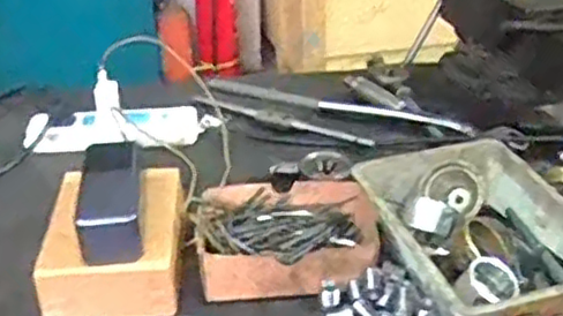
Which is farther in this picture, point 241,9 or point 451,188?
point 241,9

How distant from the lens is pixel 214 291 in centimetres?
71.7

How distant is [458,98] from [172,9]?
1.506m

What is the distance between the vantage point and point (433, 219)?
29.35 inches

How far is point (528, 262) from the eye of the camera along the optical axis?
720mm

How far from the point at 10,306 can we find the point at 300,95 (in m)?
0.536

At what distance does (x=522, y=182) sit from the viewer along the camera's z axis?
2.649ft

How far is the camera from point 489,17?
1072 mm

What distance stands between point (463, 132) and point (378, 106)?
0.132 metres

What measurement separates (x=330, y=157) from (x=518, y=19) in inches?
13.23

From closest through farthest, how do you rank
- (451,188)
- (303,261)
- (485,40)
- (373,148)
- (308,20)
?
(303,261) → (451,188) → (373,148) → (485,40) → (308,20)

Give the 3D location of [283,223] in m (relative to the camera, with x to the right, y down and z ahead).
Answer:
(0.002, 0.066, 0.785)

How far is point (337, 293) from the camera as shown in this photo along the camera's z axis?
716 millimetres

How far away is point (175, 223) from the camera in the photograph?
75.9cm

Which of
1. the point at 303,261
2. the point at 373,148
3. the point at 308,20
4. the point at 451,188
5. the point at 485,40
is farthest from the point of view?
the point at 308,20

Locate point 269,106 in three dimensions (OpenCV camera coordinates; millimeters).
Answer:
(-17, -73, 1100)

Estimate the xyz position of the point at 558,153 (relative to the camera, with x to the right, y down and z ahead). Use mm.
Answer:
(342, -5, 939)

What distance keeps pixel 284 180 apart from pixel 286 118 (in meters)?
0.164

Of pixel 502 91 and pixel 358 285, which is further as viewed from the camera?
pixel 502 91

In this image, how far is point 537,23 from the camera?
1002mm

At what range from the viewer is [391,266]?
75.1 cm

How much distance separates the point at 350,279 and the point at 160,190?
0.208 meters

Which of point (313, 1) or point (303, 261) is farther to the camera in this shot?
point (313, 1)
